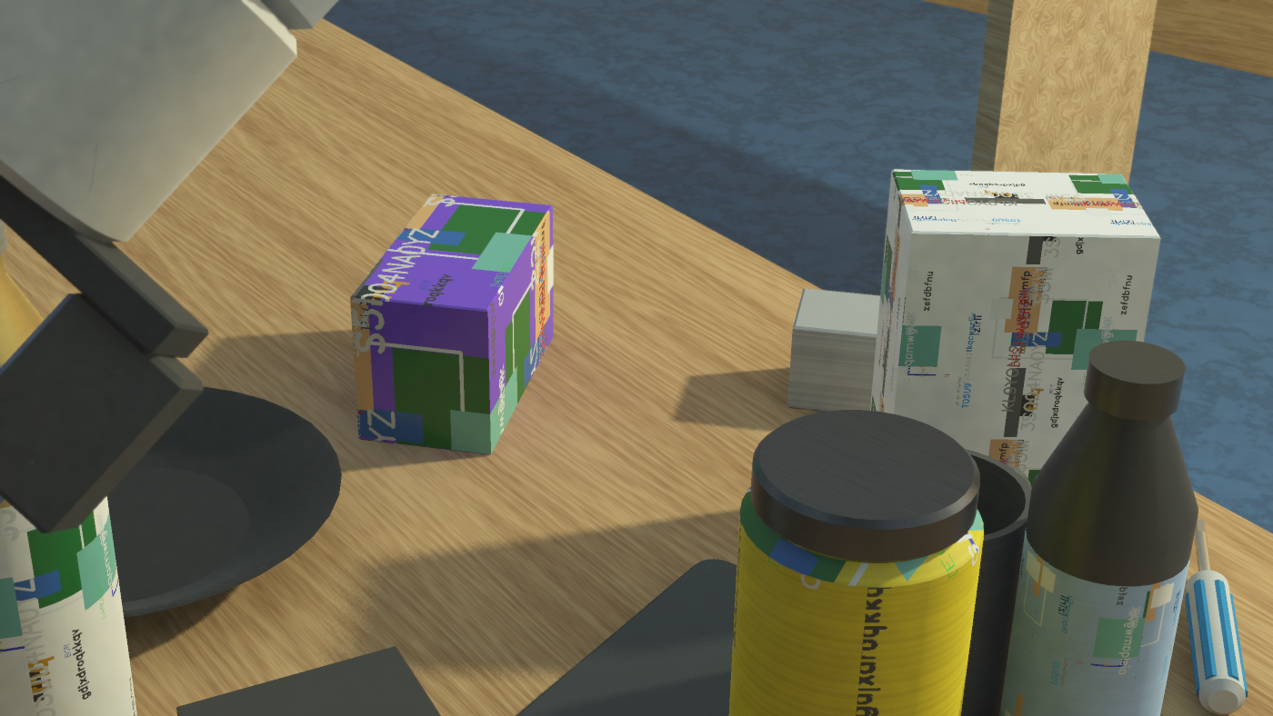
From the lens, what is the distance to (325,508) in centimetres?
76.0

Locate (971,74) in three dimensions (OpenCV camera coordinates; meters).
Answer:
(0.635, -0.538, 3.436)

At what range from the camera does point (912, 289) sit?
2.317 ft

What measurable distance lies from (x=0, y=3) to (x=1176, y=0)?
351.4 cm

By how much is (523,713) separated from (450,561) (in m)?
0.12

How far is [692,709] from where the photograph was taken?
26.46 inches

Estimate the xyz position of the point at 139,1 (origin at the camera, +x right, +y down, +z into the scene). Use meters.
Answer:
(-0.069, -0.049, 0.251)

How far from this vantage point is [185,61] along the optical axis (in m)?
0.26

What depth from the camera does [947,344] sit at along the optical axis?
28.24 inches

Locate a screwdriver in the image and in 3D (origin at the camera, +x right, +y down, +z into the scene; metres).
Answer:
(1214, 635), at (0.224, 0.108, 0.704)

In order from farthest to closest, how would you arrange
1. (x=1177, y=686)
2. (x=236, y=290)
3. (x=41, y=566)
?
(x=236, y=290)
(x=1177, y=686)
(x=41, y=566)

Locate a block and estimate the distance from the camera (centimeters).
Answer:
[833, 351], 87.3 centimeters

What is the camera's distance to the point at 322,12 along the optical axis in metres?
0.28

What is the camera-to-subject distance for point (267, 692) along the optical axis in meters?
0.66

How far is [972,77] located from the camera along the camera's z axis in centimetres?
341.7

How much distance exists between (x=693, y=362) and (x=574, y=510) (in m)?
0.15

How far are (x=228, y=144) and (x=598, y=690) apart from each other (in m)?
0.63

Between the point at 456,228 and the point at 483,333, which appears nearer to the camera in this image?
the point at 483,333

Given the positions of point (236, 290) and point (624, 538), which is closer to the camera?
point (624, 538)
